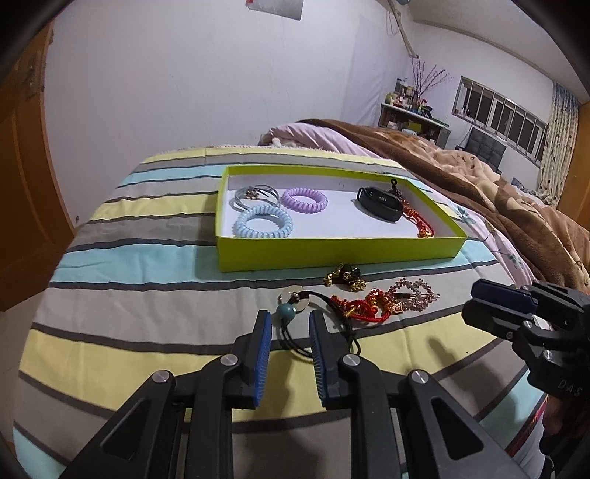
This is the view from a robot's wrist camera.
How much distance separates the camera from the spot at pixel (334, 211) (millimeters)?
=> 265 millimeters, roughly.
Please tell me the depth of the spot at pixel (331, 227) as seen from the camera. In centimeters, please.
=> Depth: 24.0 centimeters.
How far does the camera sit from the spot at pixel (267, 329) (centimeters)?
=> That's 10.2 centimeters.
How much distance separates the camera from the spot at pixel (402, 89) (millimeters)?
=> 1844 millimeters, roughly.
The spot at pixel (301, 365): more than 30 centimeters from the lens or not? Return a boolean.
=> False
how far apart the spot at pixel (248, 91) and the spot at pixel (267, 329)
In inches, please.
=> 56.3 inches or so.
